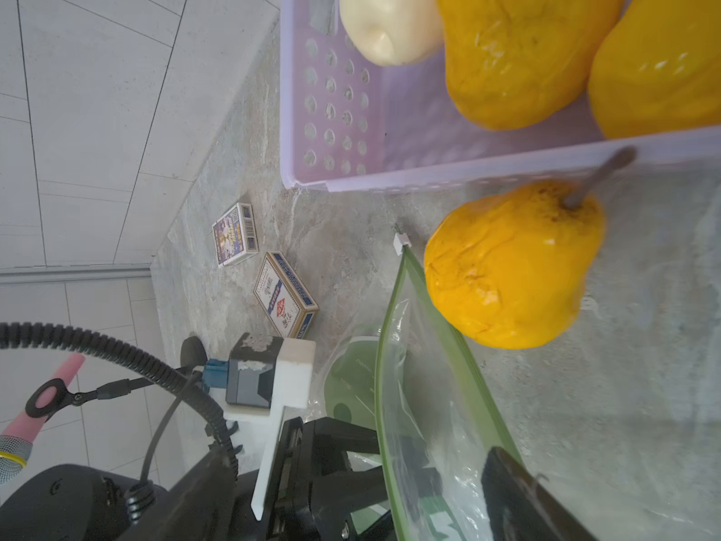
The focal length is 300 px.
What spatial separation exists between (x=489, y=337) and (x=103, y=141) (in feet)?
1.821

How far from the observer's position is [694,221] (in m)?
0.133

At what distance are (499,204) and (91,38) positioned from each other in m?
0.435

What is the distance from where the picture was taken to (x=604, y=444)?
0.512 feet

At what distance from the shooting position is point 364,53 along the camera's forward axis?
186 millimetres

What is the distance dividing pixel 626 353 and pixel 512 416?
0.231 ft

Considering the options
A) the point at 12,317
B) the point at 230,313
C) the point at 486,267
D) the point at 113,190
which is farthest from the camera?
the point at 12,317

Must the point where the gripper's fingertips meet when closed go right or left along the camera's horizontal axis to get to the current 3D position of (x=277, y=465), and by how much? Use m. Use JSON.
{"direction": "left", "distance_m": 0.053}

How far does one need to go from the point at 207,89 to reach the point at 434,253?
1.366ft

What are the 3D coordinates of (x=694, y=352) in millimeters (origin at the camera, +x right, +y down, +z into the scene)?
(147, 34, 134)

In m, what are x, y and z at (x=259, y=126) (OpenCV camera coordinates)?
(-0.123, -0.161, 0.374)

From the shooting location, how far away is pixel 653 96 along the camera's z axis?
0.320 feet

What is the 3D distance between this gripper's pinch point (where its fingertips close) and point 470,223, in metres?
0.095

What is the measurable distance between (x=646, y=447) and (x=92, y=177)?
699 mm

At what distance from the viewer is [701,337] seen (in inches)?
5.21

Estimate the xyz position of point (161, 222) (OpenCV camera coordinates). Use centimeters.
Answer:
(-43.1, -9.6, 65.2)

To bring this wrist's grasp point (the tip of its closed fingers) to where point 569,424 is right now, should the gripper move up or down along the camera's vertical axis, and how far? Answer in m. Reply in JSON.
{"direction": "down", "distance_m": 0.025}

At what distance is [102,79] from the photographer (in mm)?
359

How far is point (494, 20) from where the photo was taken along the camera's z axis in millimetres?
120

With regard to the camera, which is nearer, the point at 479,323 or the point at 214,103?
the point at 479,323

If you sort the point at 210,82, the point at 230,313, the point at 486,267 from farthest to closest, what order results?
the point at 230,313, the point at 210,82, the point at 486,267

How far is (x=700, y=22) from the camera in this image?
3.42 inches

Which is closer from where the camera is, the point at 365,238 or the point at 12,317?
the point at 365,238

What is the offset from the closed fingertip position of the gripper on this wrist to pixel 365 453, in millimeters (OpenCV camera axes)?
(5, 78, 137)

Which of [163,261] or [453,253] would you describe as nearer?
[453,253]

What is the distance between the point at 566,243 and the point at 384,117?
171 millimetres

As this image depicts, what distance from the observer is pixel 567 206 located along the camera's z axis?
111 millimetres
